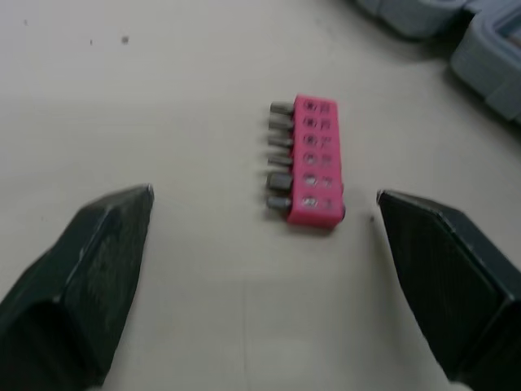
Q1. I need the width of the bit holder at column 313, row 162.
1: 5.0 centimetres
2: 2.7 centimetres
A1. 2

